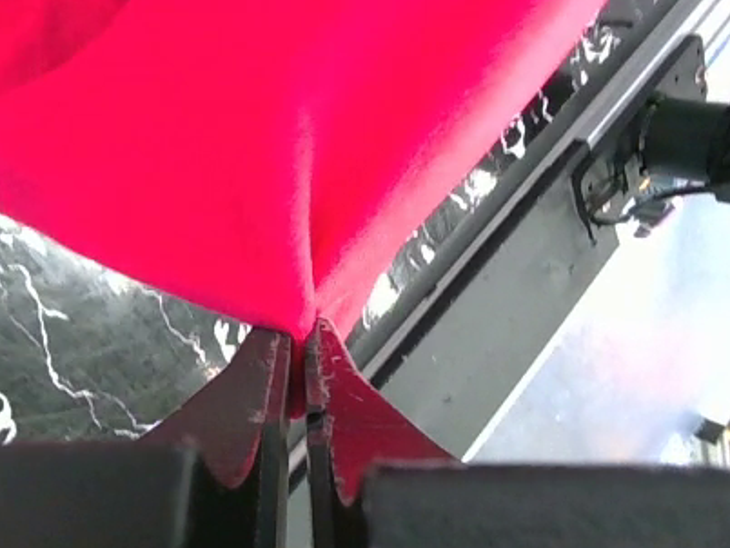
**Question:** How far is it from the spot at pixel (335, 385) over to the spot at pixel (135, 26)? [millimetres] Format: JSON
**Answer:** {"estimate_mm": 148}

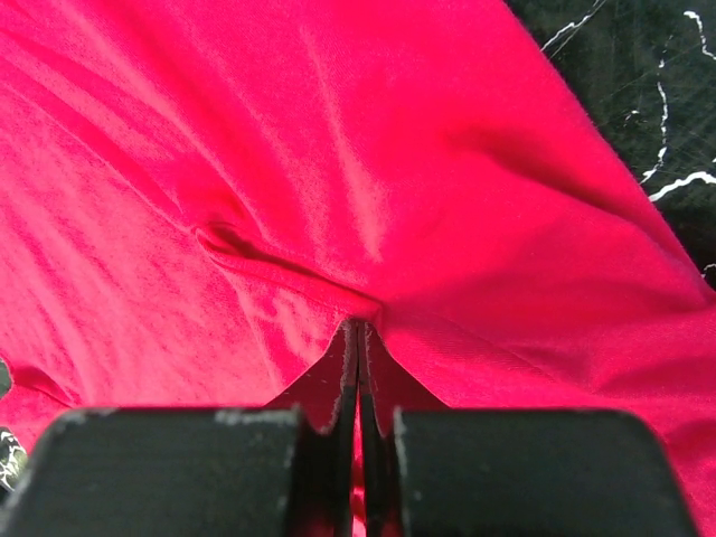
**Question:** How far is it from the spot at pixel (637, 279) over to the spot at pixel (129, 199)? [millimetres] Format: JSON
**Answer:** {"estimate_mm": 179}

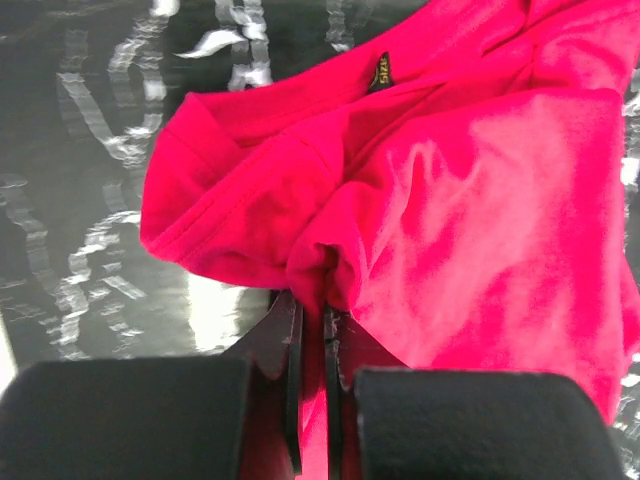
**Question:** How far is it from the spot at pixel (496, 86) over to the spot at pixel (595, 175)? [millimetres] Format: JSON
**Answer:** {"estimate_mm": 68}

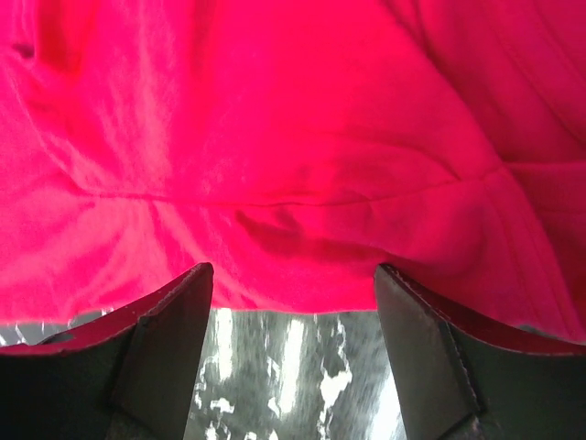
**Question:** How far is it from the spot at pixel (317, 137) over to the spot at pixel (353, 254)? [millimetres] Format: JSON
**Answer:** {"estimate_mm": 49}

